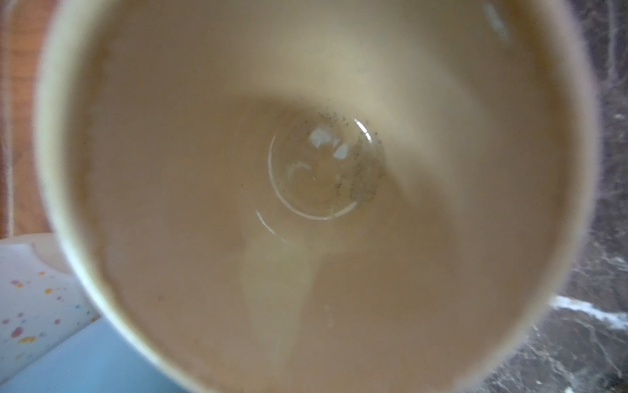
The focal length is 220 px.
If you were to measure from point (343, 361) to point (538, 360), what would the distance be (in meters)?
0.166

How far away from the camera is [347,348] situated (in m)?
0.070

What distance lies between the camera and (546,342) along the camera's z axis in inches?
5.29

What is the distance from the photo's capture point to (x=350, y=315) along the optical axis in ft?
0.207

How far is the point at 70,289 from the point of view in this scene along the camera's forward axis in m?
0.112

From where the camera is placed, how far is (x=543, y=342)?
0.134 m

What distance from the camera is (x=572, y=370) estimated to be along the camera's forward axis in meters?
0.137

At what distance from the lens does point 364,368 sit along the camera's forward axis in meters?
0.062

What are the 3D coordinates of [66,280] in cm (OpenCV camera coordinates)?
(-12.6, 4.0, 11.2)

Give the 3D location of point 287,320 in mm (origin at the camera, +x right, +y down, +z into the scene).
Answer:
(-7, 31, 59)

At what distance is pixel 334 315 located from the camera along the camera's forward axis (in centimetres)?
6.3

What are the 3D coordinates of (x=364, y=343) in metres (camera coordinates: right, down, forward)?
(0.014, 0.035, 0.057)

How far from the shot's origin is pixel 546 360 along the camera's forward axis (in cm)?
13.7
